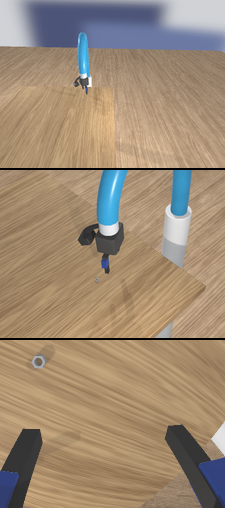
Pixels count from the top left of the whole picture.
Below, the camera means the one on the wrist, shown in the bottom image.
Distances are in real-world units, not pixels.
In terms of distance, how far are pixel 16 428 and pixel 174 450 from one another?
0.138 m

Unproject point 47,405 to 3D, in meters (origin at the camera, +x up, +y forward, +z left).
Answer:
(0.015, 0.135, 0.055)

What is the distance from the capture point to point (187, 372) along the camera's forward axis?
0.136 m

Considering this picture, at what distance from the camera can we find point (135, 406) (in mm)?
147

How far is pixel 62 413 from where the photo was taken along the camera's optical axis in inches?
5.55

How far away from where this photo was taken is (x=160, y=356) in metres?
0.124

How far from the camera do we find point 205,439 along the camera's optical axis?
7.44 inches

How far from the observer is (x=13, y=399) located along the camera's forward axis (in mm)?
126

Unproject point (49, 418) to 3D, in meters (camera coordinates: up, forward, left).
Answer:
(0.004, 0.142, 0.056)

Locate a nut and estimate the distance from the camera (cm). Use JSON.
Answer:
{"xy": [35, 363], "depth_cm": 11.0}

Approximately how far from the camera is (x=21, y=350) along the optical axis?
105 millimetres

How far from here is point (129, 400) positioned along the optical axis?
14.3cm
